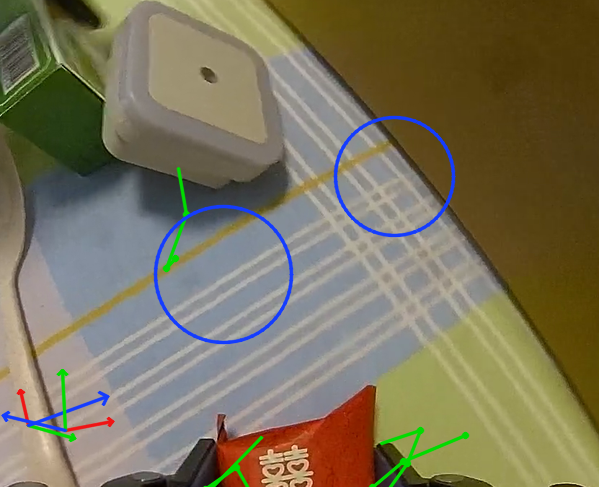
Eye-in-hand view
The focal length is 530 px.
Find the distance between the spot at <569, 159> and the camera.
12.7cm
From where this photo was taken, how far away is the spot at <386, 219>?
20.3cm
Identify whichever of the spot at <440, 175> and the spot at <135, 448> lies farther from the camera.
the spot at <440, 175>
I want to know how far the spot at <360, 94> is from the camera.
22.1cm
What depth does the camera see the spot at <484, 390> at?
17.4cm
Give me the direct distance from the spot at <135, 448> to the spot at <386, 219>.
12.2cm
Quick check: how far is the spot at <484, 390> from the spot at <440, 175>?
7.9cm
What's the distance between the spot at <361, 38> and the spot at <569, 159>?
9.9cm
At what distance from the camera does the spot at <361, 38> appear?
19.5cm
